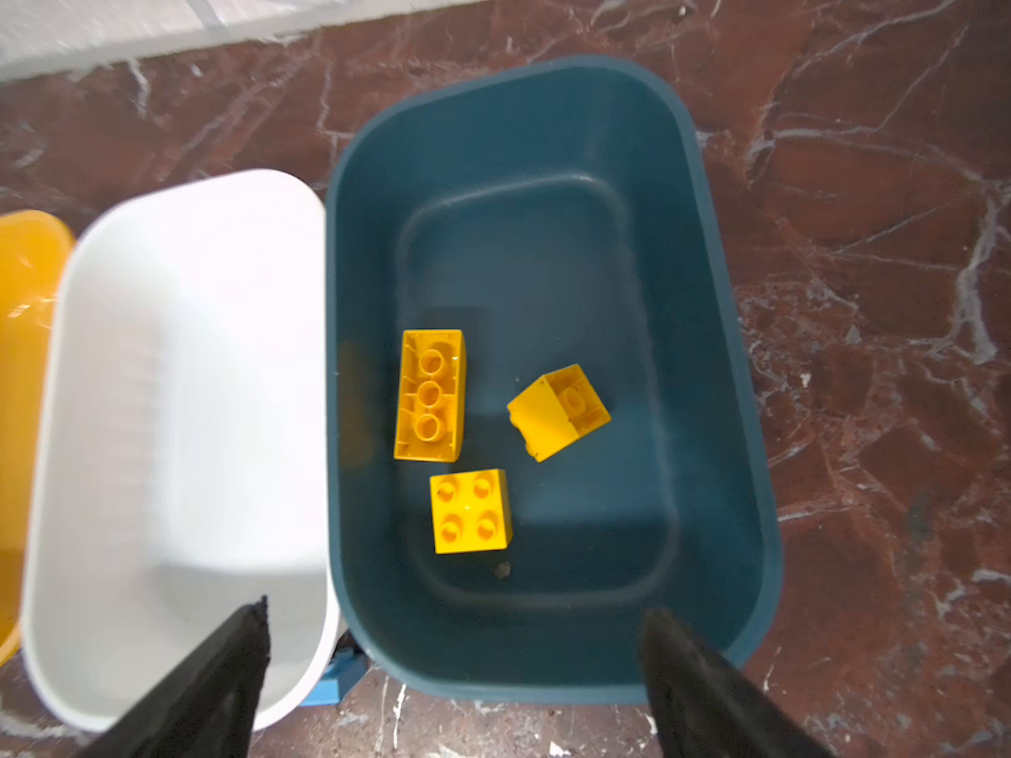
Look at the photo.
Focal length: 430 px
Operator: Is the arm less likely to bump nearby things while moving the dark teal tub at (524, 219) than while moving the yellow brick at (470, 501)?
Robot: No
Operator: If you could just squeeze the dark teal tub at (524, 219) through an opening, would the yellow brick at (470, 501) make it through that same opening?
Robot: Yes
